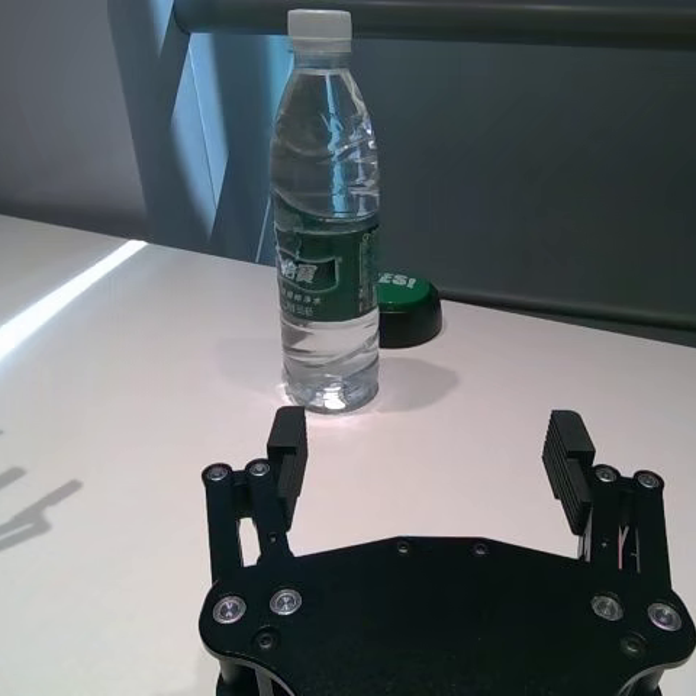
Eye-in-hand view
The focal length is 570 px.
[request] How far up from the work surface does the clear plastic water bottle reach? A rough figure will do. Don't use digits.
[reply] two hundred seventeen millimetres
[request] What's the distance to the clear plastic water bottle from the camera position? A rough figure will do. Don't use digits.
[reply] two hundred eighty-nine millimetres
